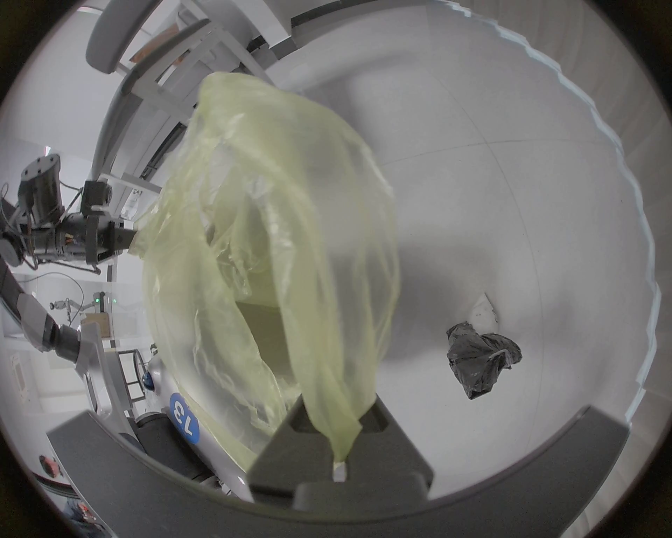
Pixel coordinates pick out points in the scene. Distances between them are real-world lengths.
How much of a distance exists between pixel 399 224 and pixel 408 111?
32.7 centimetres

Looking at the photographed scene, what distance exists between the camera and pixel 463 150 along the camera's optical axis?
0.311 meters

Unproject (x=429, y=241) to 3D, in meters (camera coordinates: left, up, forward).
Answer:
(-0.185, 0.055, 0.329)

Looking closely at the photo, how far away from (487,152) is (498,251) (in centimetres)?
23.2

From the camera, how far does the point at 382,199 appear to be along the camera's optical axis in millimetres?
356

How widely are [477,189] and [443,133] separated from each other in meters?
0.164

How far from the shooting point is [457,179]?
314mm

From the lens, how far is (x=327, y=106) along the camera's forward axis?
45.7 centimetres

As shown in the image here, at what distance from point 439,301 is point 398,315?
83 millimetres

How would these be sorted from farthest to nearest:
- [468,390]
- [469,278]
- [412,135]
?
1. [412,135]
2. [469,278]
3. [468,390]

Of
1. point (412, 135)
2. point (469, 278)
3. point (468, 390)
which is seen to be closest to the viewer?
point (468, 390)

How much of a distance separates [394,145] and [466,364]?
454mm

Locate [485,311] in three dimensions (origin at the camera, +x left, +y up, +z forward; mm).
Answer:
(-258, -73, 251)

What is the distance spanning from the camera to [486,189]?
29.1cm

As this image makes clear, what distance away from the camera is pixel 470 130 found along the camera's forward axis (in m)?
0.304

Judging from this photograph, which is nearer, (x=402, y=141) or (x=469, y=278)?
(x=469, y=278)

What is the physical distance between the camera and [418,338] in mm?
321

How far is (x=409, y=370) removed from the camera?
1.048ft

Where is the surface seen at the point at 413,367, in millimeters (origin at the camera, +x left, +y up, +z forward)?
(-155, -196, 317)

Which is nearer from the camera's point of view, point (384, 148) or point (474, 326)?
point (474, 326)

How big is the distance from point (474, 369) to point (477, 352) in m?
0.031

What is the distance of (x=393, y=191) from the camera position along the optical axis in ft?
1.190

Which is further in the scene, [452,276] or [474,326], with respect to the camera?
[452,276]
